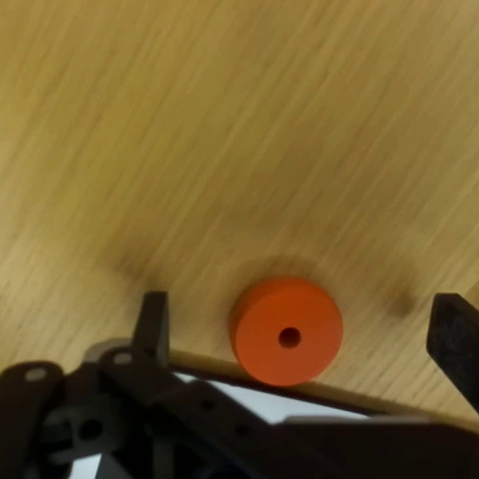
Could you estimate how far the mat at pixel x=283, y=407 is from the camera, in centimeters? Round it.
Approx. 17 centimeters
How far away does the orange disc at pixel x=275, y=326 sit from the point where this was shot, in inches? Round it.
Approx. 6 inches
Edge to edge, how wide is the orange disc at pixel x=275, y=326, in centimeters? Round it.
Approx. 4 centimeters
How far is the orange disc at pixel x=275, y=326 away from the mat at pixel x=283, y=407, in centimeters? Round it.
Approx. 3 centimeters
